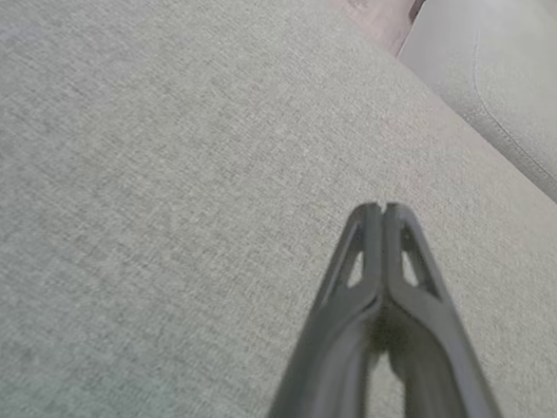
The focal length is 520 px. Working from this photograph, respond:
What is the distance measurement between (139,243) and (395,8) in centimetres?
171.5

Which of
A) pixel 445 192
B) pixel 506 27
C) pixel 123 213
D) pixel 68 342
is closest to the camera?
pixel 68 342

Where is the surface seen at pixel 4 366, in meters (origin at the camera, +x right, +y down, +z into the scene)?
(-0.060, 0.035, 0.128)

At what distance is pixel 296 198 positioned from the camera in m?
0.21

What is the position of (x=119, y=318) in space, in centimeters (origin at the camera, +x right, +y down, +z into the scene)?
(-4.0, 2.8, 14.6)

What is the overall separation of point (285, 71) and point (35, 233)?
0.490 feet

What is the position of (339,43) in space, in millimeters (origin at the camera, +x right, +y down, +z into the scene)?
(39, -107, 326)

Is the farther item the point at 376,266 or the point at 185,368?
the point at 185,368

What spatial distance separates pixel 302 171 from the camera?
218 mm

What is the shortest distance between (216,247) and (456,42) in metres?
0.74

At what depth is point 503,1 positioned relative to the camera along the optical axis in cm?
101.6

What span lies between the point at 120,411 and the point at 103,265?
0.127 ft

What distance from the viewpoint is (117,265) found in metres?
0.15

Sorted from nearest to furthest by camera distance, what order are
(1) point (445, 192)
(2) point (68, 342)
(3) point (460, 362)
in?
(3) point (460, 362) → (2) point (68, 342) → (1) point (445, 192)

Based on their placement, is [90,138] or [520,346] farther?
[520,346]

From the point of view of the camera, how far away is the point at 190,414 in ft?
0.47

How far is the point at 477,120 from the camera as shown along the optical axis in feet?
1.93

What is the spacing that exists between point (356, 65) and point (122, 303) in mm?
222

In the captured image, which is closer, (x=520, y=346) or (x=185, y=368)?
(x=185, y=368)

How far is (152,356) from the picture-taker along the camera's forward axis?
0.14 meters

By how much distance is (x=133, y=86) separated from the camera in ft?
0.64

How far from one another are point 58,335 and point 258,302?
0.06 meters

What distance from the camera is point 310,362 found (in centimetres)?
6.9
